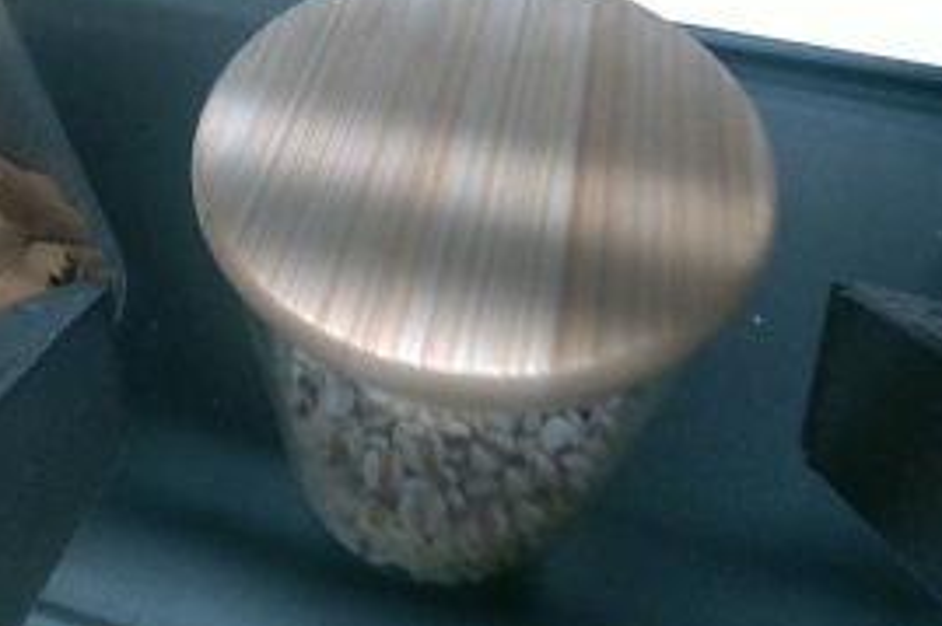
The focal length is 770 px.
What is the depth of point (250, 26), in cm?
22.5
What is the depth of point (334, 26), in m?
0.097
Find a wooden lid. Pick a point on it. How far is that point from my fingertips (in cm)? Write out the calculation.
Where the fingertips would meet: at (456, 303), depth ≈ 11.2 cm
Wooden lid: at (485, 190), depth ≈ 8.2 cm
Ahead = object depth - fingertip depth = 8.2 - 11.2 = -3.0 cm
Right of the fingertips ≈ 0.1 cm
Down from the fingertips ≈ -1.4 cm
Total distance = √(ahead² + right² + down²) = √((-3.0)² + 0.1² + (-1.4)²) = 3.3 cm
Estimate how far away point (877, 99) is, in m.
0.209
